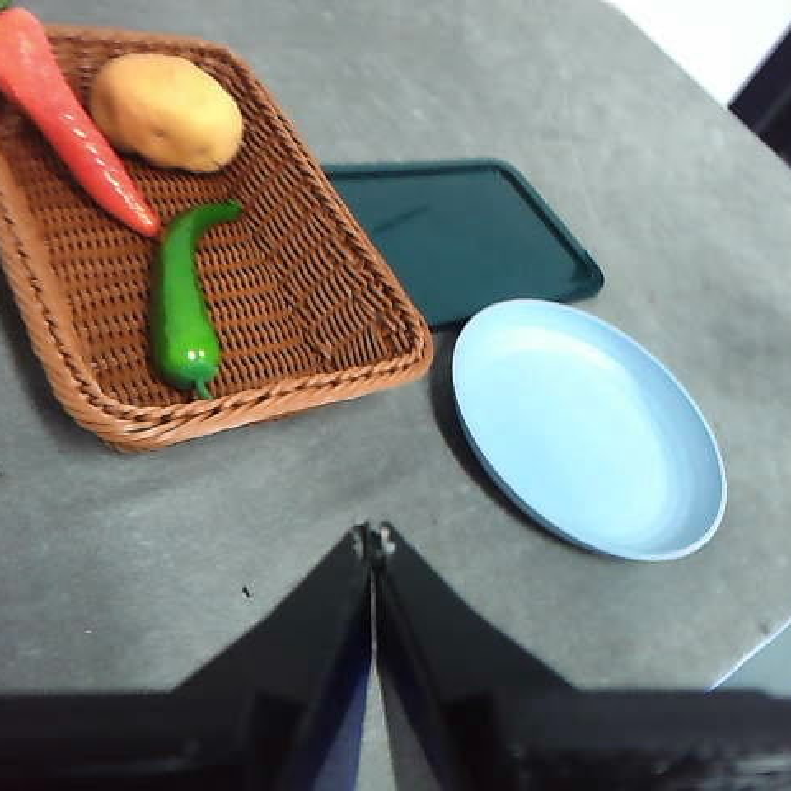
(1) A vertical partition drawn in the image halfway between the pepper at (187, 353) and the carrot at (7, 42) splits the picture in two. Which part holds the pepper at (187, 353): right or left?
Solution: right
(2) Reading the image from left to right, which do you come to first, the carrot at (7, 42) or the pepper at (187, 353)?
Solution: the carrot
(3) In a top-to-bottom list of what's in the photo, would the carrot at (7, 42) be placed after the pepper at (187, 353)?
Solution: no
(4) If the photo is trimmed a little at a time from the bottom, which of the round yellow-orange fruit at (157, 106) or the pepper at (187, 353) gets cut off first?
Solution: the pepper
